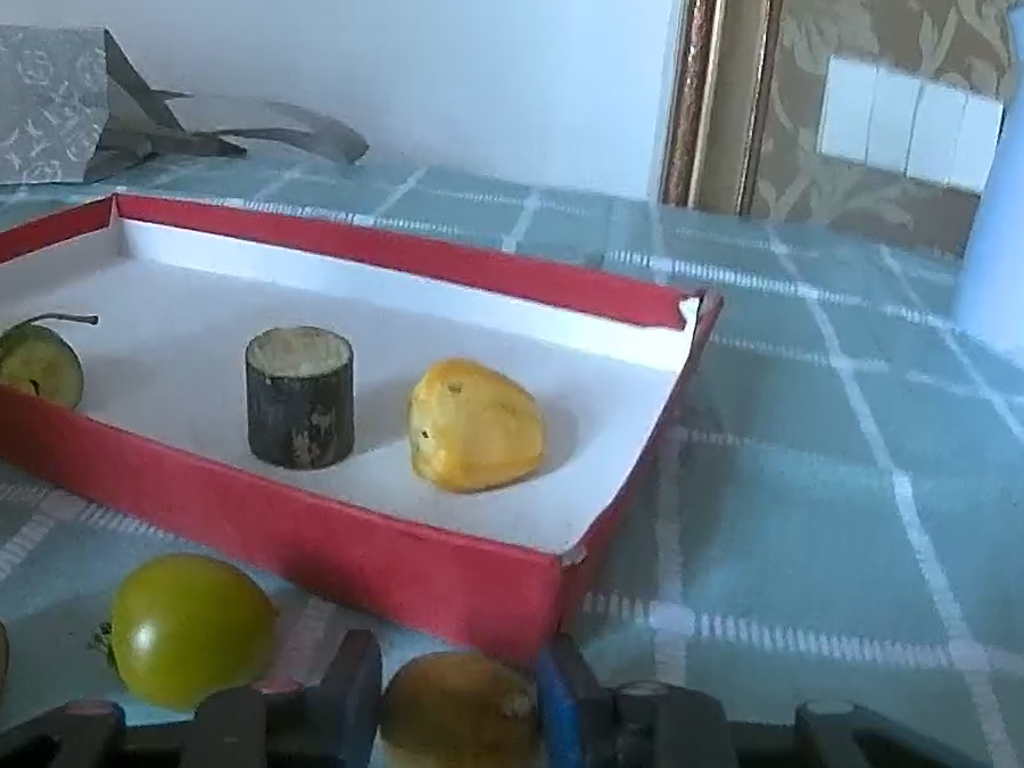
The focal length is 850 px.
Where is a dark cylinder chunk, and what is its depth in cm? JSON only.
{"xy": [298, 395], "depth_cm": 25.1}
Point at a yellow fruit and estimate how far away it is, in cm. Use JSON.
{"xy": [471, 426], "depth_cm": 25.5}
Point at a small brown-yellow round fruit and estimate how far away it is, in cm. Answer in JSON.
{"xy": [455, 725], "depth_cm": 12.7}
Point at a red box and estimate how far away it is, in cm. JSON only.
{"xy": [212, 497], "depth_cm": 20.9}
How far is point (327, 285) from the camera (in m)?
0.387
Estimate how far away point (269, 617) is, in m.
0.176
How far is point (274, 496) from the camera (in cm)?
19.8
